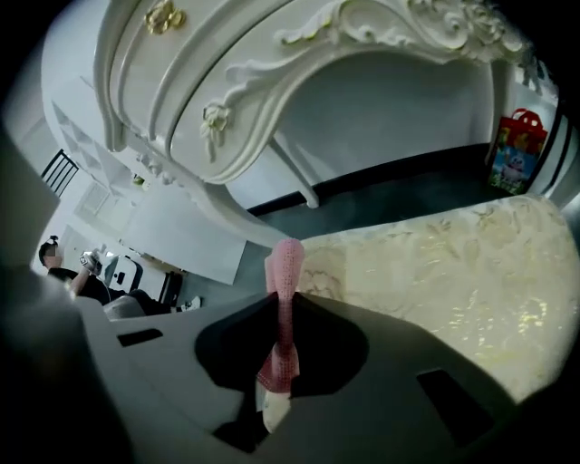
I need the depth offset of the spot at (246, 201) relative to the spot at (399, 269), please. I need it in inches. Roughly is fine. 36 in.
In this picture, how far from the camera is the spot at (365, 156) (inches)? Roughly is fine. Its depth is about 20 in.
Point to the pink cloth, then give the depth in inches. (288, 257), 4 in
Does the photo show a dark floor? yep
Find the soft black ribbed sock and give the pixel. I can't tell, because I don't see any soft black ribbed sock.
